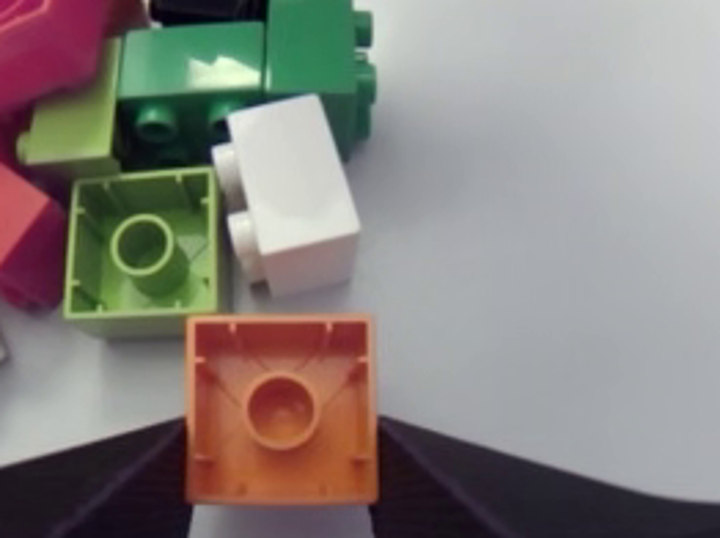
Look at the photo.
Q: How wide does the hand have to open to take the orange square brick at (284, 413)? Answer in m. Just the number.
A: 0.032
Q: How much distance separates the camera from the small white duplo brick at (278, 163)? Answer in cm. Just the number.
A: 11.9
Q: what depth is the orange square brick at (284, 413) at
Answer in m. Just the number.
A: 0.105
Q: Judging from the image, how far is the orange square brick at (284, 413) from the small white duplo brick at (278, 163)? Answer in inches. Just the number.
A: 1.9
